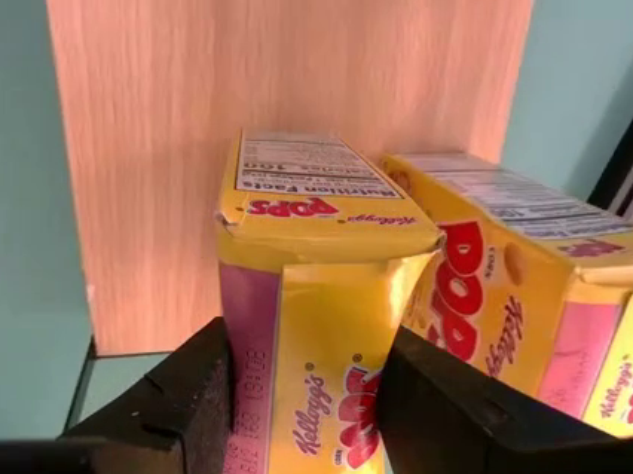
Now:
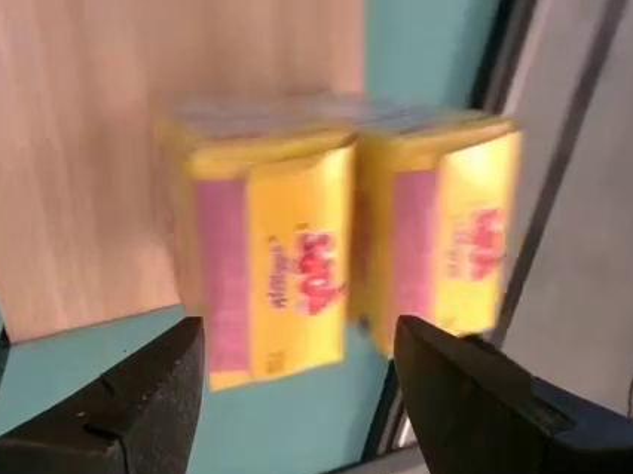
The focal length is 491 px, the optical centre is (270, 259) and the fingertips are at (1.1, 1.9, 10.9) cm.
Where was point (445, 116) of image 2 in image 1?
[623, 230]
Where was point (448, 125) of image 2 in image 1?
out of view
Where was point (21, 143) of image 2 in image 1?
[144, 145]
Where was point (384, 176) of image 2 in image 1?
[552, 299]
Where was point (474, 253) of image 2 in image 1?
out of view
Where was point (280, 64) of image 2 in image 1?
[417, 119]
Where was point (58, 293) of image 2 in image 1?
[151, 314]
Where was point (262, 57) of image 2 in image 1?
[400, 108]
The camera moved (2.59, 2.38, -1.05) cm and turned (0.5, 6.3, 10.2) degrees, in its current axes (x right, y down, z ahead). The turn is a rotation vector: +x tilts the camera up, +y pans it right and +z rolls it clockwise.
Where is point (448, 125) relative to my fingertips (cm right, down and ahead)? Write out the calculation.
Same point in image 1: out of view, so can't triangulate
Depth ~ 14.3 cm
Right of the camera = (x - centre x) * depth / focal length = (448 - 270) * 14.3 / 491 = 5.2 cm
Down from the camera = (y - centre y) * depth / focal length = (125 - 259) * 14.3 / 491 = -3.9 cm
Offset = (right, down, depth) - fingertips = (5.2, -3.9, 14.3) - (1.1, 1.9, 10.9) = (4.1, -5.8, 3.4) cm
If I closed now, would that point be between the fingertips? no
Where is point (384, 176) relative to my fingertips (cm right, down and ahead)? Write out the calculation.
Same point in image 1: (552, 299)
Lens distortion: small
With the camera's turn undone = (552, 299) rotated by (-0.5, -6.3, -10.2) degrees = (487, 258)
Disparity in x = 487 - 384 = 103 px
Pixels from centre = 487 - 270 = 217 px
Depth = (focal length * move right - pixels from centre * move ahead) / disparity = (491 * 2.59 - 217 * (-1.05)) / 103 = (1271.69 - (-227.85)) / 103 = 1499.54 / 103 = 14.6 cm
Right of the camera = (x - centre x) * depth / focal length = (384 - 270) * 14.6 / 491 = 3.4 cm
Down from the camera = (y - centre y) * depth / focal length = (176 - 259) * 14.6 / 491 = -2.5 cm
Offset = (right, down, depth) - fingertips = (3.4, -2.5, 14.6) - (1.1, 1.9, 10.9) = (2.3, -4.4, 3.7) cm
If I closed now, would that point be between the fingertips? no
